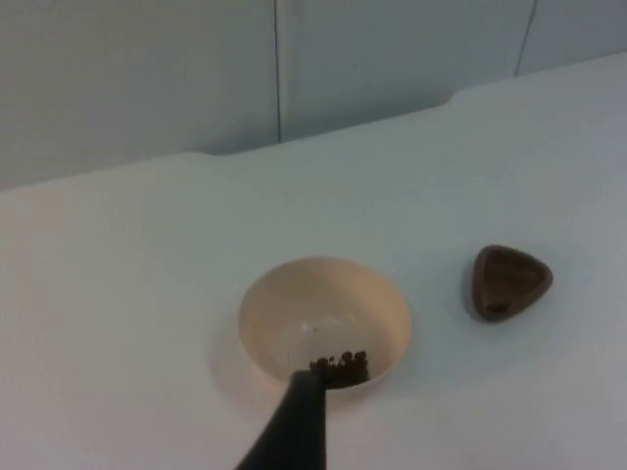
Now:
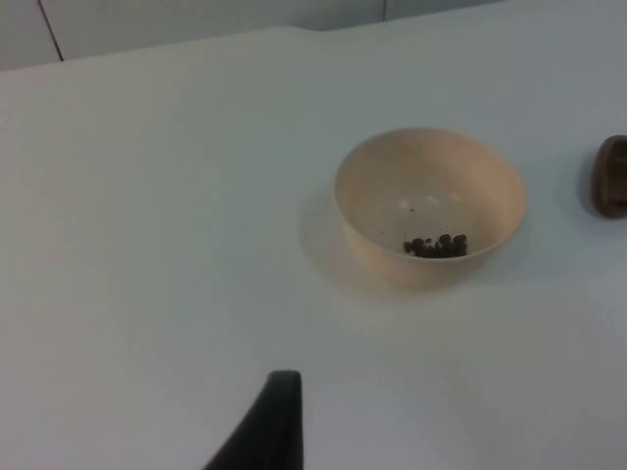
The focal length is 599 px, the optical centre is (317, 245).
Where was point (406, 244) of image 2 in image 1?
[311, 365]
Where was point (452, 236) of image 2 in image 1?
[353, 353]
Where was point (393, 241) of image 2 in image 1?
[299, 362]
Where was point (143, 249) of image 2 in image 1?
[51, 400]
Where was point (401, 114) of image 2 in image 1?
[300, 232]
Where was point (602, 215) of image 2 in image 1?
[484, 319]
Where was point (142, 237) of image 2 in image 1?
[50, 387]
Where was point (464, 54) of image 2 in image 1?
[354, 169]
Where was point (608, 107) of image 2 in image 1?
[482, 212]
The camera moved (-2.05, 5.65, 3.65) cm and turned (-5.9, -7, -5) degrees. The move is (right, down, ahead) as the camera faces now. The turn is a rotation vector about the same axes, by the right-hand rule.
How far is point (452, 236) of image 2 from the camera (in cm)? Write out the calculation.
Match in image 1: (353, 353)
Lens distortion: small
Without the rotation = (353, 353) rotated by (5.9, 7, 5) degrees = (419, 297)
Shift in y = 297 − 236 = 61 px
Pixels from centre = 297 − 245 = 52 px
Depth = (focal length × move down − pixels from centre × move ahead) ÷ shift = (599 × 5.65 − 52 × 3.65) ÷ 61 = (3384.35 − 189.8) ÷ 61 = 3194.55 ÷ 61 = 52.4 cm
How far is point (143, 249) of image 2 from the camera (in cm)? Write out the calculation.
Match in image 1: (51, 400)
Lens distortion: small
Without the rotation = (51, 400) rotated by (5.9, 7, 5) degrees = (130, 311)
Shift in y = 311 − 249 = 62 px
Pixels from centre = 311 − 245 = 66 px
Depth = (focal length × move down − pixels from centre × move ahead) ÷ shift = (599 × 5.65 − 66 × 3.65) ÷ 62 = (3384.35 − 240.9) ÷ 62 = 3143.45 ÷ 62 = 50.7 cm
